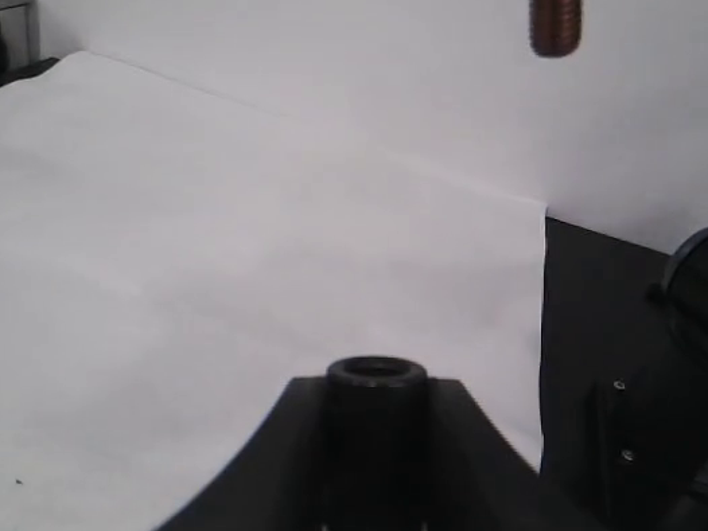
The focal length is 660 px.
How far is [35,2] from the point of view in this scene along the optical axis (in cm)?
72.4

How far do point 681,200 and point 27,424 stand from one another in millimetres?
568

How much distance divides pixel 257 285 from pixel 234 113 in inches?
10.42

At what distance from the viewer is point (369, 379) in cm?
10.8

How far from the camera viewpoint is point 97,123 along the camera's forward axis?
0.63 metres

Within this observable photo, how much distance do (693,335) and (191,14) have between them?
21.58 inches

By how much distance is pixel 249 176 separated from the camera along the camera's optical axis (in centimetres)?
61.2

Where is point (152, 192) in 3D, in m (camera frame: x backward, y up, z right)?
(-0.567, 0.062, -0.170)

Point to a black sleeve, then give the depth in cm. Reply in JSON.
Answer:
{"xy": [376, 473], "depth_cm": 10.8}

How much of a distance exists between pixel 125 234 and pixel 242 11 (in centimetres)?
27.1

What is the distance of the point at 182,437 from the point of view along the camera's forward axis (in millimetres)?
390

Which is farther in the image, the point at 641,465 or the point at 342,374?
the point at 641,465

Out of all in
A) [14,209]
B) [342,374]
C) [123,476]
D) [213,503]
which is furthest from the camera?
[14,209]

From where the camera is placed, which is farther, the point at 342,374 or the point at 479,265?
the point at 479,265

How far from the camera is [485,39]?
1.964 ft

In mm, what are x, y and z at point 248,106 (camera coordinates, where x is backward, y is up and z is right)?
(-706, 169, -112)

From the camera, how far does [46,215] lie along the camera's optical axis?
51.8cm

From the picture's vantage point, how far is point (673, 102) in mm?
581
